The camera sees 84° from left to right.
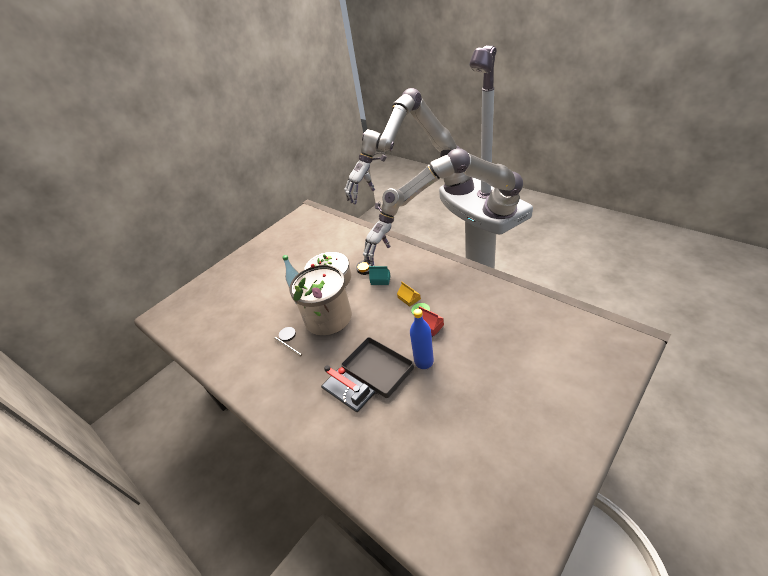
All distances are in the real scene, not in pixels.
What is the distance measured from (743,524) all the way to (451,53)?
3.368 metres

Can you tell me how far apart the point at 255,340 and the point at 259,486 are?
0.846m

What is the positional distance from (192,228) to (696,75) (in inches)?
121.37

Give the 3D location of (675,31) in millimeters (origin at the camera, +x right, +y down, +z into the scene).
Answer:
(1648, -1451, 2427)

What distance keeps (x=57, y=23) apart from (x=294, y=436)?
194.1 centimetres

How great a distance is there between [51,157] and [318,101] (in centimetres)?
161.3

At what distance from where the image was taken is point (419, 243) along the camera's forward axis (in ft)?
6.774

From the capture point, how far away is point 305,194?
10.347 ft

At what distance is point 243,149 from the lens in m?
2.637

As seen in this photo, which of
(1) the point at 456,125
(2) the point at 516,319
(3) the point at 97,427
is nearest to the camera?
(2) the point at 516,319

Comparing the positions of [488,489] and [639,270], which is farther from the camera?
[639,270]

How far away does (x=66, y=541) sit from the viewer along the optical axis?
3.167ft

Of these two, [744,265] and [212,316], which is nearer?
[212,316]

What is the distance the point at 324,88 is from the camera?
2940 millimetres

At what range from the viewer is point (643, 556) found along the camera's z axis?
47.38 inches

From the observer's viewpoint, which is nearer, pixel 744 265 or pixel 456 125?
pixel 744 265

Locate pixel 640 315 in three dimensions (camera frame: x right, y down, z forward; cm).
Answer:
(151.8, 16.3, 254.0)

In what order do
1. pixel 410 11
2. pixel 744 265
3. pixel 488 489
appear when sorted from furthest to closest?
1. pixel 410 11
2. pixel 744 265
3. pixel 488 489

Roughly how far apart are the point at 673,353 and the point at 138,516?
2.690 m

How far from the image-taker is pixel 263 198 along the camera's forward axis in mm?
2881

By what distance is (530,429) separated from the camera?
4.332 feet

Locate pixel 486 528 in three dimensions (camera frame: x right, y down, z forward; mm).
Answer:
(272, 639, 1141)

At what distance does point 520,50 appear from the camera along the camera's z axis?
3.026 meters
